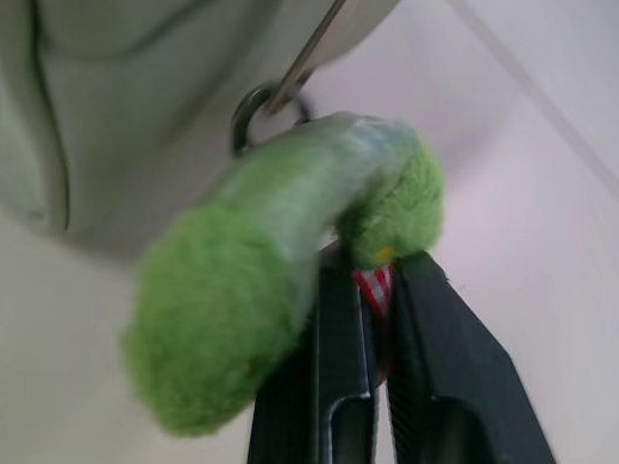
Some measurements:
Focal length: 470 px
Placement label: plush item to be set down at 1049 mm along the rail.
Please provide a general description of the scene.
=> A fuzzy green plush item with a pale, shiny middle section is seen close to the camera, beside the dark jaws of a gripper. A dark ring and a thin metal piece are visible behind it, near a pale greyish-green object. The background is a pale, smooth surface with a faint line across one corner.
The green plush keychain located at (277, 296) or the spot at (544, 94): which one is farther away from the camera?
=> The spot at (544, 94).
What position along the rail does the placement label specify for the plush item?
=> 1049 mm
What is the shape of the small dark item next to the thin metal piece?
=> A ring
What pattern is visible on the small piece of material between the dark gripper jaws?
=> Red and white stripes
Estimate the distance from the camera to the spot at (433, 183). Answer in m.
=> 0.080 m.
